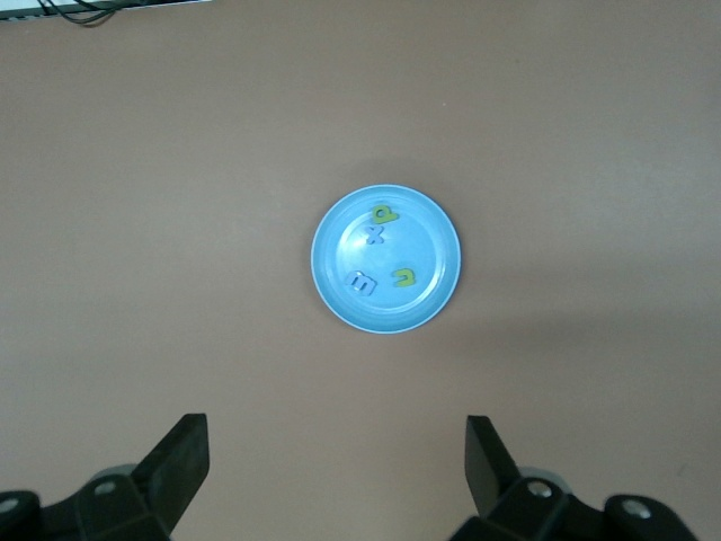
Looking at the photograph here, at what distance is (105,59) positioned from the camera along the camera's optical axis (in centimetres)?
62.0

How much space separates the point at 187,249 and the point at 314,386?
10.65 inches

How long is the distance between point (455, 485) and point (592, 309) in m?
0.32

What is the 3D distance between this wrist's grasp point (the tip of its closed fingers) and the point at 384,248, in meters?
0.45

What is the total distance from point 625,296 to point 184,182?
63.7cm

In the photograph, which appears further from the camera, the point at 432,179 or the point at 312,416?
the point at 312,416

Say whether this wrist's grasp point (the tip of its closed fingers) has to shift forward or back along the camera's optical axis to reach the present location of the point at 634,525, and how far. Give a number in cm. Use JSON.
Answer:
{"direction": "back", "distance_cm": 7.3}

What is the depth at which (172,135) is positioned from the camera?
0.62m

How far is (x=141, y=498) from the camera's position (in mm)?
101

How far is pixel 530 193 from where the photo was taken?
1.934 feet

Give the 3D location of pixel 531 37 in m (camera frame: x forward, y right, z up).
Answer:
(0.575, 0.222, 0.315)

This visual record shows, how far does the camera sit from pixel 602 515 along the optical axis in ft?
0.33

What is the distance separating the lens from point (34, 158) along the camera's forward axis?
2.095 feet

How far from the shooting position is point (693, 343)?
1.931 ft

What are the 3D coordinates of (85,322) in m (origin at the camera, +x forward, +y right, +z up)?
(0.652, -0.420, -0.072)

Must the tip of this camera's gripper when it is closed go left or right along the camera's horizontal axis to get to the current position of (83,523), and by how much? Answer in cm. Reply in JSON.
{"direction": "left", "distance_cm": 4.9}

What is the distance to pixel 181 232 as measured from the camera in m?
0.63

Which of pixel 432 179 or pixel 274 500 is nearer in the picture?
pixel 432 179

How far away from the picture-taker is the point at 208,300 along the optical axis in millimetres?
635

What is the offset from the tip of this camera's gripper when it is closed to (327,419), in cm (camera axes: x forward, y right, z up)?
(47.2, -4.3, -14.9)

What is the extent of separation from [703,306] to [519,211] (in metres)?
0.28

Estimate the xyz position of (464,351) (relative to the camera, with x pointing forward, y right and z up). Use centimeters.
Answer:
(61.2, 14.1, -10.6)

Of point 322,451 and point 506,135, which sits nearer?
point 506,135

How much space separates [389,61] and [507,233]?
28.5 centimetres

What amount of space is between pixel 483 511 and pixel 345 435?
0.54 meters
